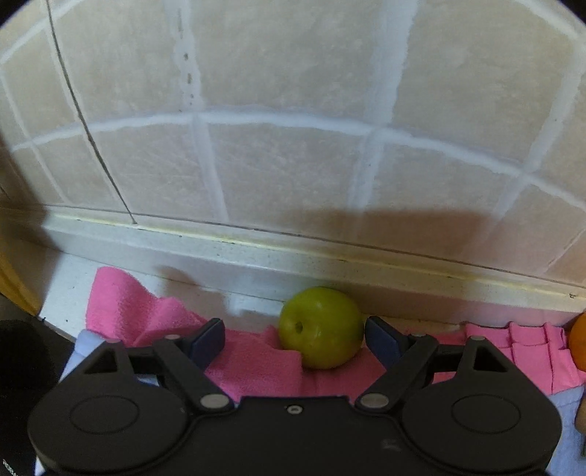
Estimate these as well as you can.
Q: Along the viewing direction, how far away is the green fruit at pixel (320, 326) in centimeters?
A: 13.5 cm.
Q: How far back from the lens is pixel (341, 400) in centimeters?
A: 6.1 cm.
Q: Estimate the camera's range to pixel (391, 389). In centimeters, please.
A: 6.4 cm.
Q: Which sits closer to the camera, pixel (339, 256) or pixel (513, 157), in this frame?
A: Pixel (513, 157).
